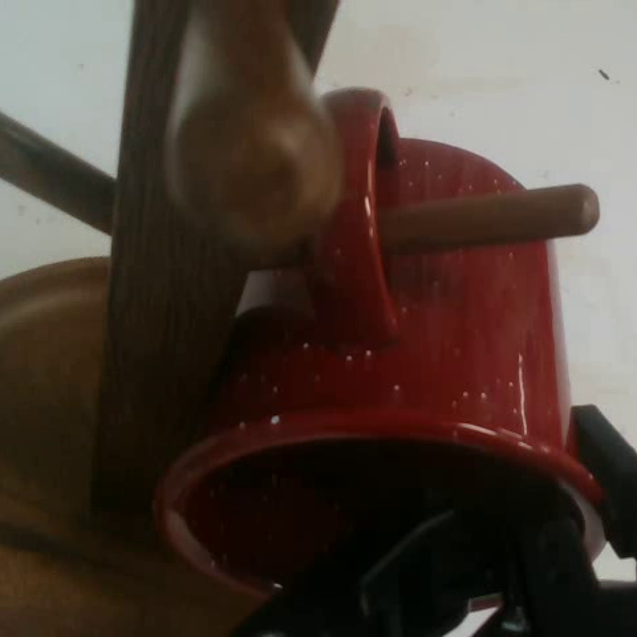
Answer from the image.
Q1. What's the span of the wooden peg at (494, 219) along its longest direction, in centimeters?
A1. 3.8 cm.

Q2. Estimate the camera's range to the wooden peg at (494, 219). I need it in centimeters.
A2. 13.8 cm.

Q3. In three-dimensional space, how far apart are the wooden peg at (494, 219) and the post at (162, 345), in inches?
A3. 2.8 in.

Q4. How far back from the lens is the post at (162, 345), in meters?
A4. 0.159 m.

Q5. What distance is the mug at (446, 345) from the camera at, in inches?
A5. 5.6 in.

